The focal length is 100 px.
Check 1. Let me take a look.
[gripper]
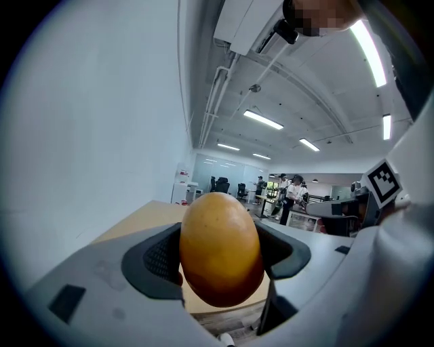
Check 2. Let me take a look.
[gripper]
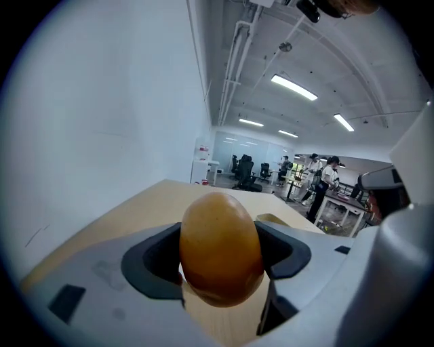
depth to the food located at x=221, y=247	0.07 m.
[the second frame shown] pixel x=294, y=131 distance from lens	4.37 m.
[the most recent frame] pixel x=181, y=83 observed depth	0.69 m.
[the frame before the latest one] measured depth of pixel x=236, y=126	4.21 m.
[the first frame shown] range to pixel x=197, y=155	5.05 m.
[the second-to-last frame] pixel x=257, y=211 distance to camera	3.65 m.
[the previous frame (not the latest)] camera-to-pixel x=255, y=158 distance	5.34 m.
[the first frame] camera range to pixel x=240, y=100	2.62 m.
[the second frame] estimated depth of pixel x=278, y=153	4.71 m.
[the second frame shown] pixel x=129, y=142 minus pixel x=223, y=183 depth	-3.12 m.
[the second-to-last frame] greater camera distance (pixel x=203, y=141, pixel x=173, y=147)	Pixel x=203, y=141.
